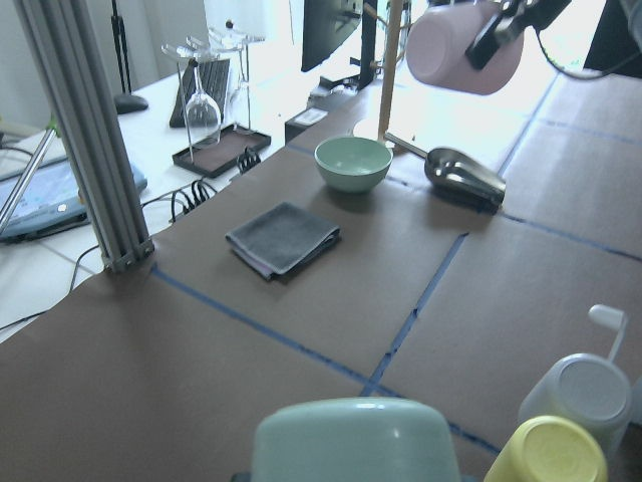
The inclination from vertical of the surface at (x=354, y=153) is 30°.
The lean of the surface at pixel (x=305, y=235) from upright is 87°.
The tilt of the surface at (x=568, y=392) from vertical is 77°.
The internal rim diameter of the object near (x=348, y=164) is 12.8 centimetres.
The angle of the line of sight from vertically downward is 51°.
